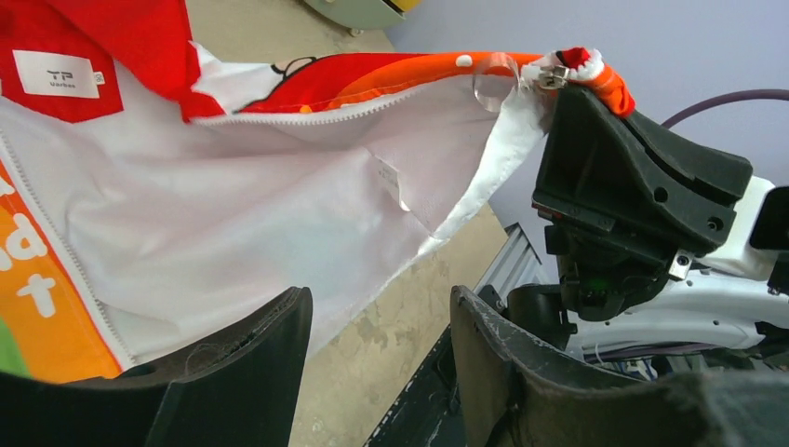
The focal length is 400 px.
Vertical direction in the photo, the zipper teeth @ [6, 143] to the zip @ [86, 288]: down.
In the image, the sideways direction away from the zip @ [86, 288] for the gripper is right.
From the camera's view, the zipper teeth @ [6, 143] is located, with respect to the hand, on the left.
